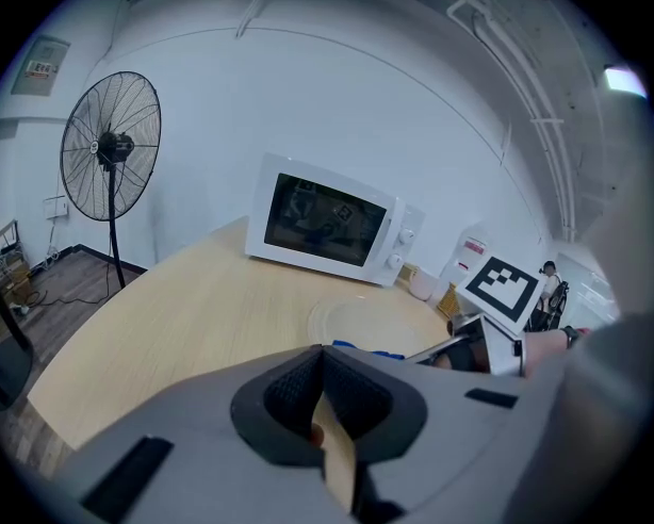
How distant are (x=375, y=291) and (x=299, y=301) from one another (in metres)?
0.246

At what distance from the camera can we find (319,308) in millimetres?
298

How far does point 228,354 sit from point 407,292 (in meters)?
0.549

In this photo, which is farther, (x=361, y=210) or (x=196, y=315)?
(x=361, y=210)

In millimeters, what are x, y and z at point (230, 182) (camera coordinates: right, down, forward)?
(-602, -506, 865)

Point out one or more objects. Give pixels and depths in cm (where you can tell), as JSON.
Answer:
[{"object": "clear glass turntable plate", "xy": [365, 316]}, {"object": "standing fan", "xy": [111, 150]}, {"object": "white microwave", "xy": [327, 227], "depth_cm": 38.3}]

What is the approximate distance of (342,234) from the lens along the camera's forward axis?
1.299 feet

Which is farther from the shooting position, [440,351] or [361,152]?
[361,152]

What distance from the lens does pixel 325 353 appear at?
0.313 feet

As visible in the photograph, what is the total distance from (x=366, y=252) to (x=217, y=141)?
111.6 cm

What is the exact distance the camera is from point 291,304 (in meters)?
0.284

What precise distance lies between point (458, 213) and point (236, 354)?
1.757 meters

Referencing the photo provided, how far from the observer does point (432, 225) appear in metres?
1.209

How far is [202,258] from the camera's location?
0.315m

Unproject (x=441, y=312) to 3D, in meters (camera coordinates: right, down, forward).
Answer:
(0.386, 0.168, 0.466)

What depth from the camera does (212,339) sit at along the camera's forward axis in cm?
16.4

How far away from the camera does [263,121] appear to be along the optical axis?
75.6 cm

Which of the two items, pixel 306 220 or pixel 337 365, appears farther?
pixel 306 220
